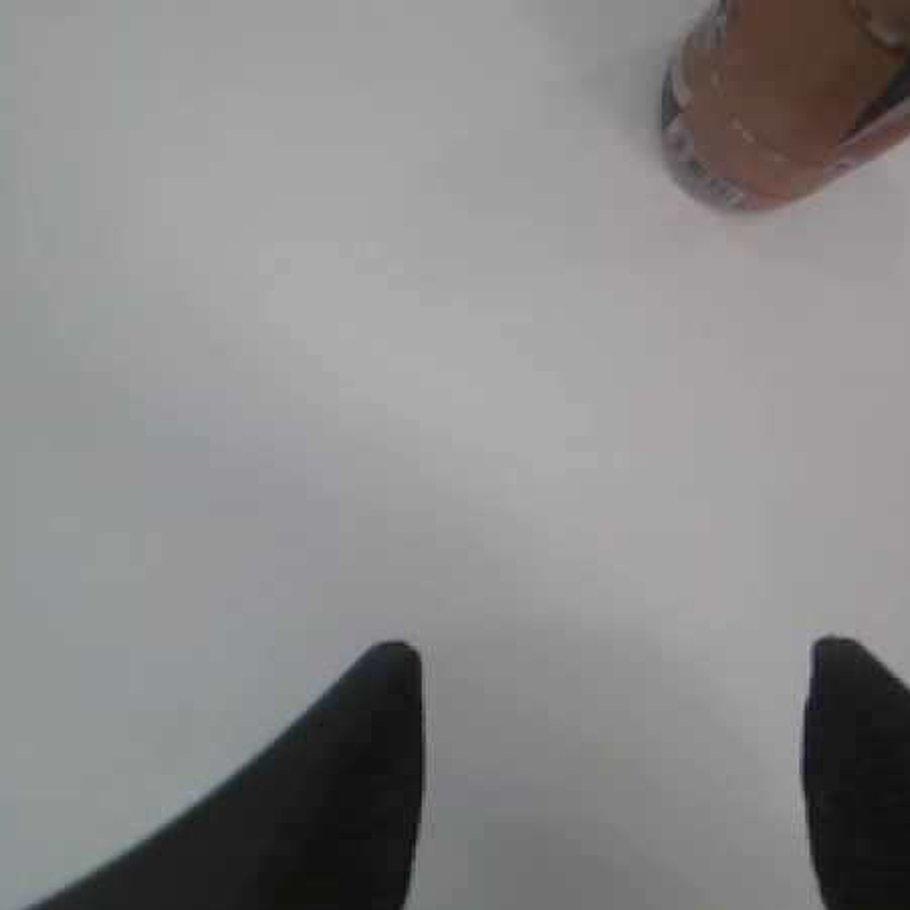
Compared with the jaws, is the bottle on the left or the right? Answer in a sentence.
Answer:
Relative to the gripper, the bottle is on the right.
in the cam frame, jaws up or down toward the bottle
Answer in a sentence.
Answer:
To point right at the bottle, the image-frame shift for the gripper is up.
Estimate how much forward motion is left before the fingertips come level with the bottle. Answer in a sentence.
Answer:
The bottle lies ahead of the gripper tips, along the gripper axis, by 13.3 centimetres.
